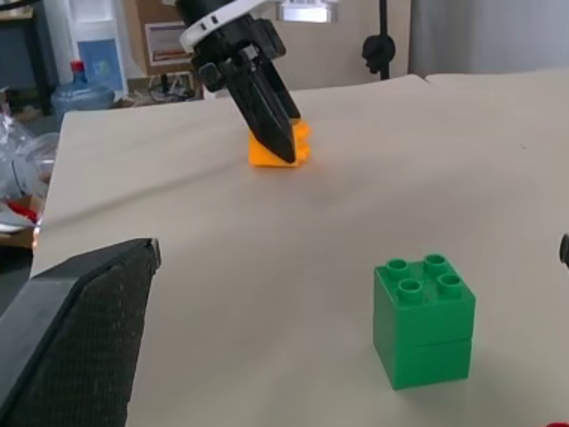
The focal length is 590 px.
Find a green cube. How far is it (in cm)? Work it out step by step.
Position in the image: (426, 303)
Edges: (421, 261), (429, 383)
Size in the image = √((429 - 421)² + (383 - 261)²) = 122 px
Actual size ≈ 4.8 cm
Depth = focal length · actual size / size in the image = 590 · 4.8 / 122 = 23.2 cm
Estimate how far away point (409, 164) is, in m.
0.45
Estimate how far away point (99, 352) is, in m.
0.08
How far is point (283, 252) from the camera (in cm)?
33.1
